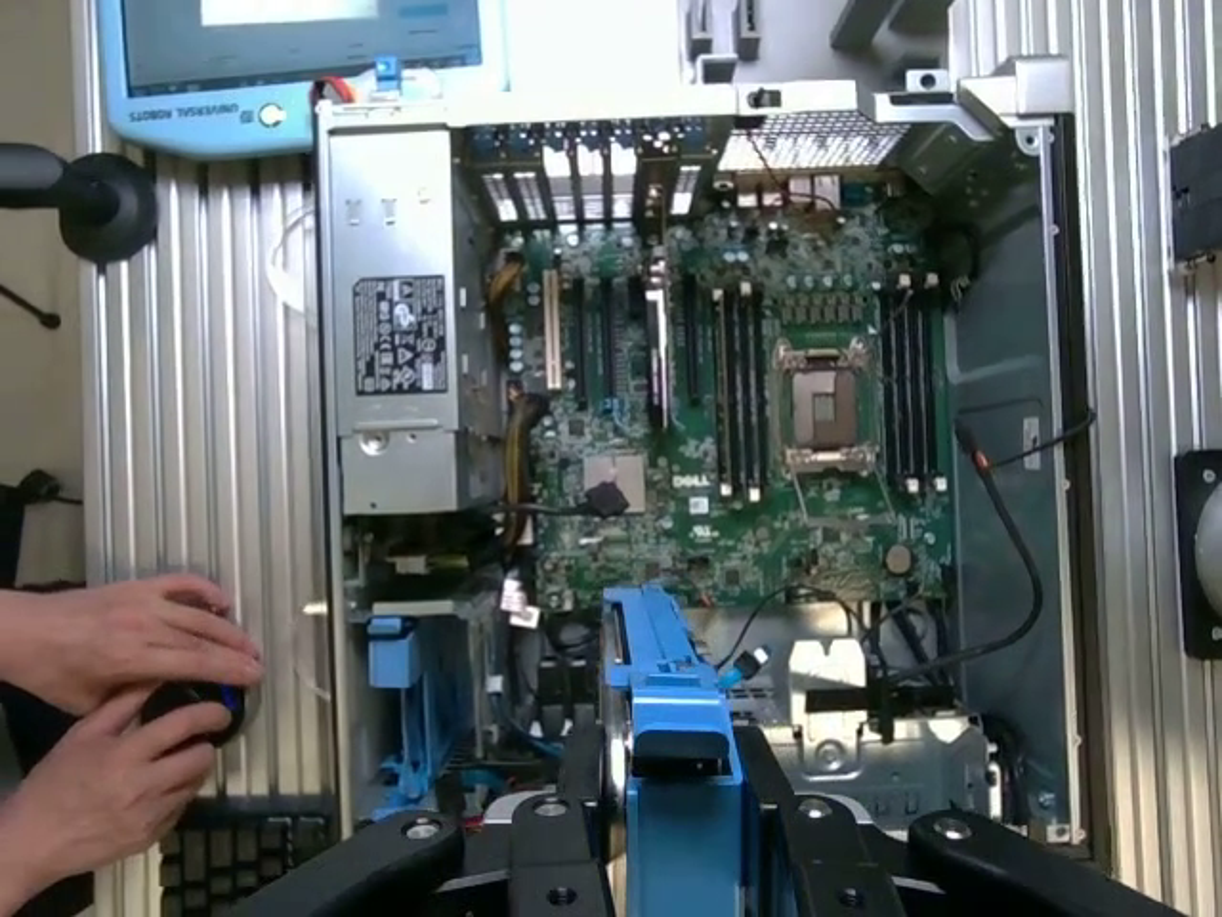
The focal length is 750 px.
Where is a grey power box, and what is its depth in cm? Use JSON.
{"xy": [413, 400], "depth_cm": 40.9}
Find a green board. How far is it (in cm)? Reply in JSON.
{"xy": [821, 530], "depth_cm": 55.4}
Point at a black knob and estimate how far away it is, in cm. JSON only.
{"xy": [176, 696], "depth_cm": 52.6}
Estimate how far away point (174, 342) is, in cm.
58.3
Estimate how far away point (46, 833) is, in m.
0.470
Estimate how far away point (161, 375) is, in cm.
58.3
